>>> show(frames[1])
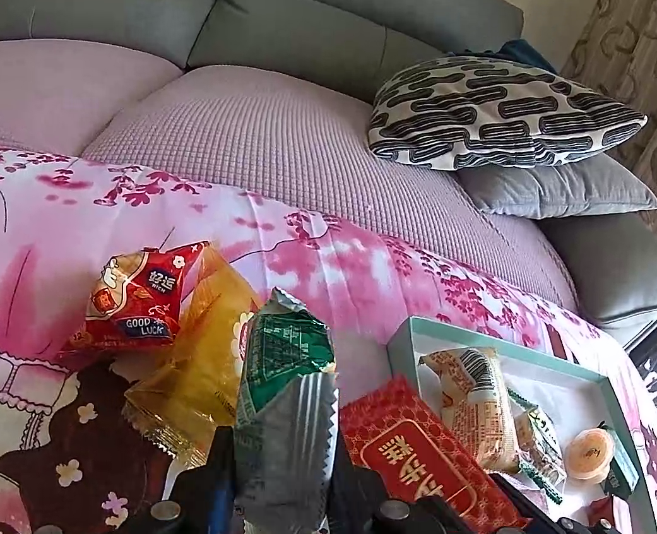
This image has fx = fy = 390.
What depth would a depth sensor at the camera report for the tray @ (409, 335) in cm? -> about 23.6 cm
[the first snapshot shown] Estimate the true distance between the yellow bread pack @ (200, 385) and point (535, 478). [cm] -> about 21.8 cm
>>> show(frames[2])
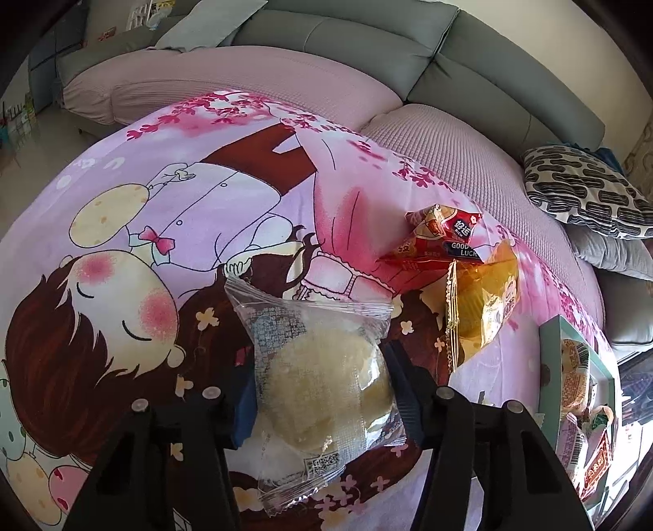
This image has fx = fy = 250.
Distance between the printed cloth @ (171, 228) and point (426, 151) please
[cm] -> about 36.7 cm
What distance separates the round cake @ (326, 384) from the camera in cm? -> about 9.3 cm
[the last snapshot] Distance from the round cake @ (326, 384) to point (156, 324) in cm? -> about 9.6 cm
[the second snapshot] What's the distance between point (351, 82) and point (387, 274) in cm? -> about 59.4 cm
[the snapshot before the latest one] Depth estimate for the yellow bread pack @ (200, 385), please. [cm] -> about 13.7 cm
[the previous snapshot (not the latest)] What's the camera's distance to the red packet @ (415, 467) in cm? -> about 15.6 cm
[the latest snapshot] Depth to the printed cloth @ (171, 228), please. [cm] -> about 13.0 cm
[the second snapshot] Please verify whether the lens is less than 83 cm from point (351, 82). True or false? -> true
